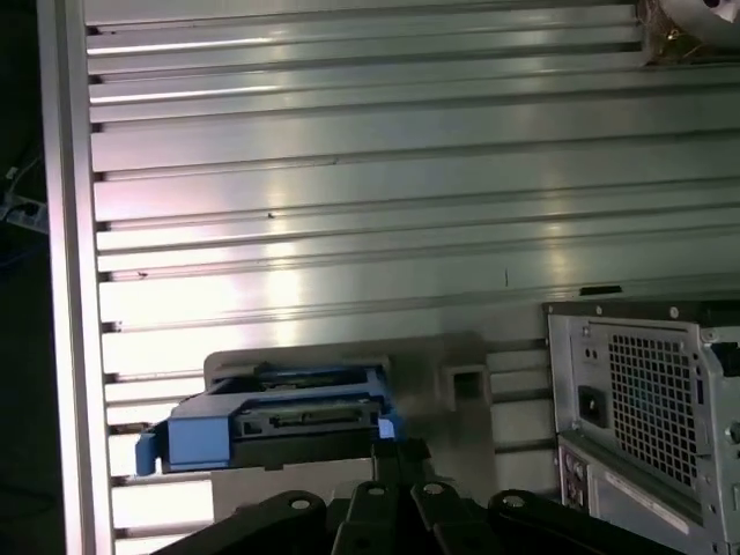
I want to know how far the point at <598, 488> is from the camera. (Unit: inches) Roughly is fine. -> In camera coordinates, the point at <598, 488> has a depth of 12 in.
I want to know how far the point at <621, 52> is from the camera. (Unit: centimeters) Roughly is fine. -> The z-distance from the camera to the point at <621, 52> is 38 cm.
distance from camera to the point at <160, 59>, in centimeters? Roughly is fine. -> The depth of the point at <160, 59> is 37 cm.
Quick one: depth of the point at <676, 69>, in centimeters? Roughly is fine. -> Along the camera's viewing axis, the point at <676, 69> is 38 cm out.
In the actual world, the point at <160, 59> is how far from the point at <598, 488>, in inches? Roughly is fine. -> The straight-line distance between the point at <160, 59> and the point at <598, 488> is 18 in.
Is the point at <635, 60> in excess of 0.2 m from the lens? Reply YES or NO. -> YES.
